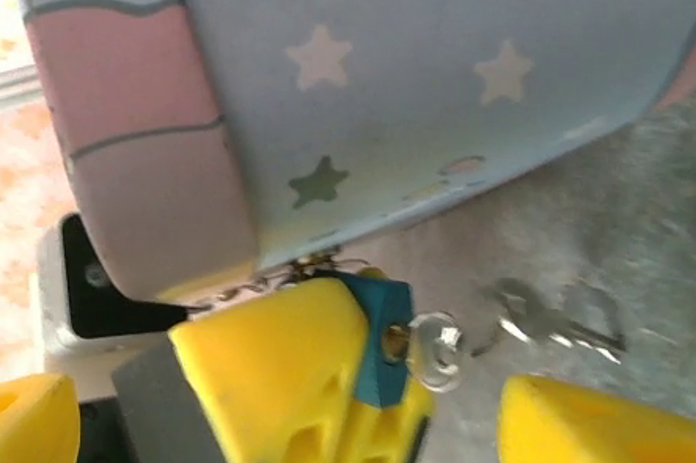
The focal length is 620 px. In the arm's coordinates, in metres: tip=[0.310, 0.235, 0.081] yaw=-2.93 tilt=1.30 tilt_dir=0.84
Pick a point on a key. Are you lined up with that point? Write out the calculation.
Key: pixel (527, 319)
Going straight down, the gripper lands at: (661, 268)
Error right in the picture ≈ -0.007 m
Error up in the picture ≈ -0.052 m
Picture right, in the arm's axes = (cos(yaw), sin(yaw)) = (cos(-2.93), sin(-2.93)) = (-0.978, -0.210)
Picture up, in the arm's axes = (-sin(yaw), cos(yaw)) = (0.210, -0.978)
Move = error right * picture right + error up * picture up = -0.007 * (-0.978, -0.210) + (-0.052) * (0.210, -0.978) = (-0.004, 0.052) m
Goal = tip + move = (0.310, 0.235) + (-0.004, 0.052) = (0.306, 0.287) m
Distance to move = sqrt((-0.004)^2 + 0.052^2) = 0.052 m
Lined up (within 0.02 m)? 0.052 >= 0.02, so no
